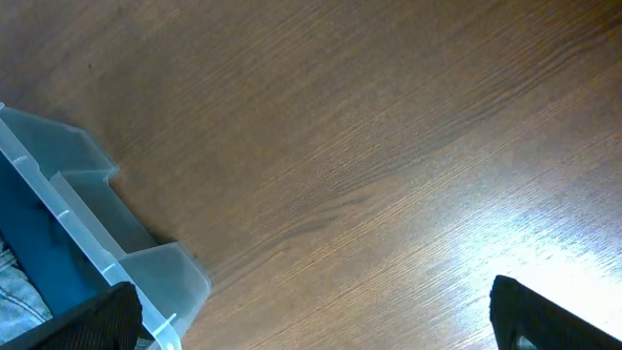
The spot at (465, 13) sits 35 cm from the camera.
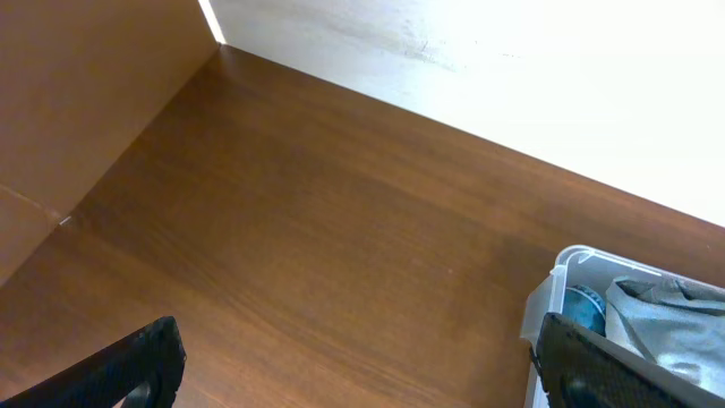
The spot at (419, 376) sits 46 cm from the camera.
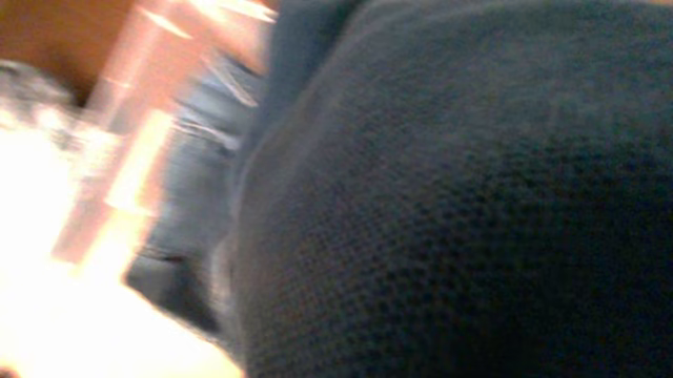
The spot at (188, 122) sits 27 cm from the camera.
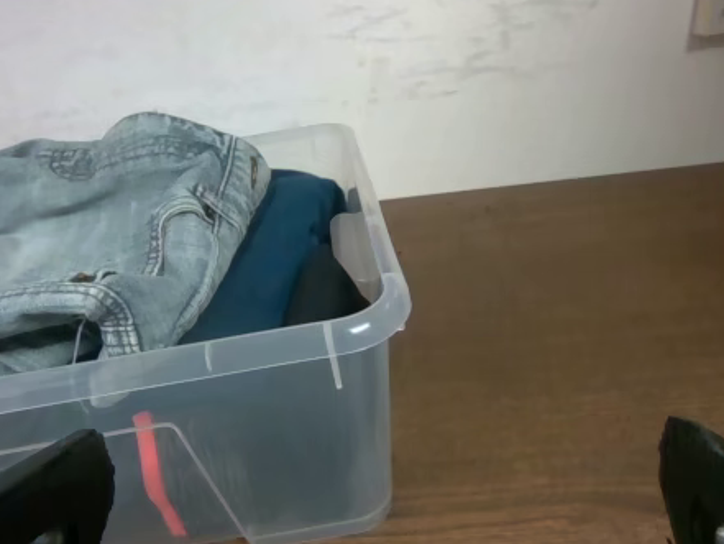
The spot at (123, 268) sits 28 cm from the camera.
